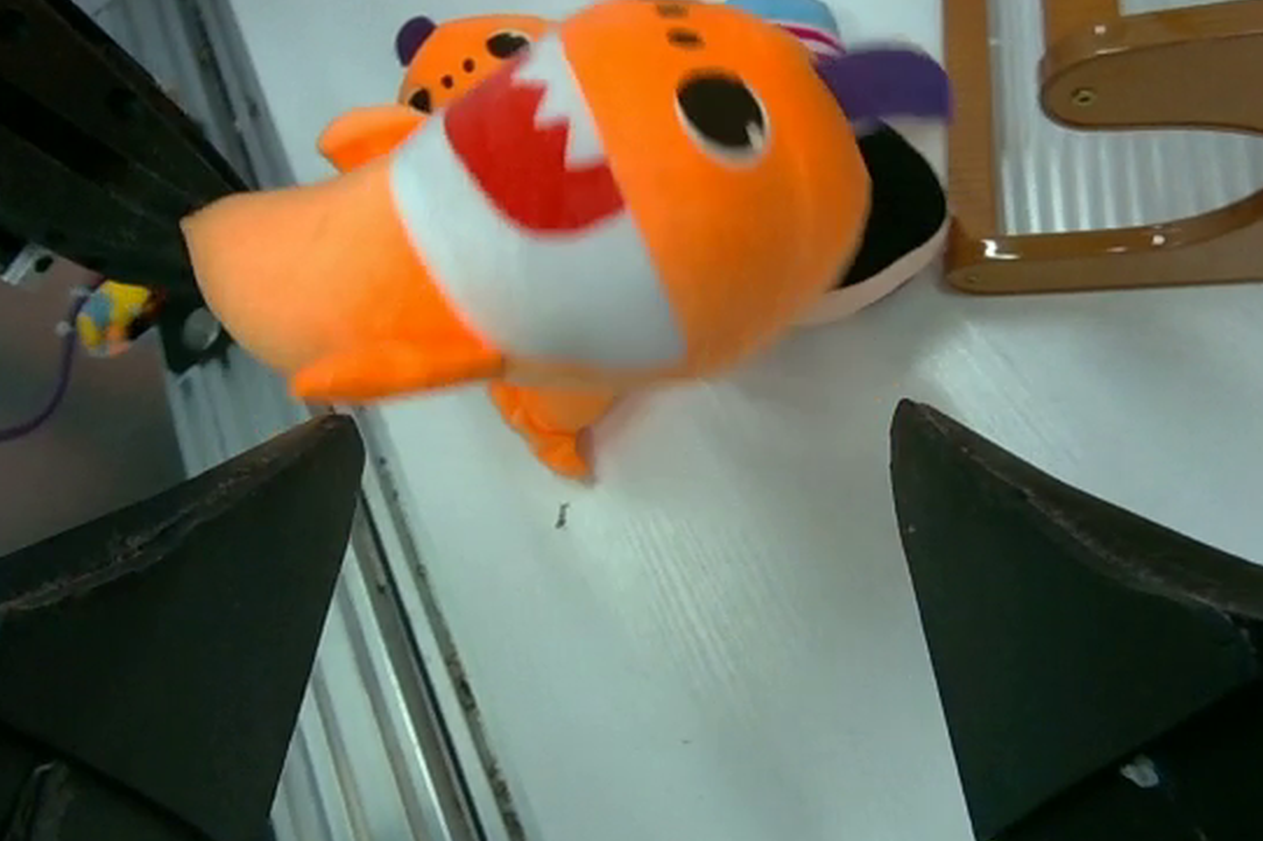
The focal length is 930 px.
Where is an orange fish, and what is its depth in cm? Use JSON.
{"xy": [628, 210], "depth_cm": 19.8}
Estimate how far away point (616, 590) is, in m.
0.42
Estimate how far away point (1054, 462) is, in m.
0.36
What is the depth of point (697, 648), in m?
0.40
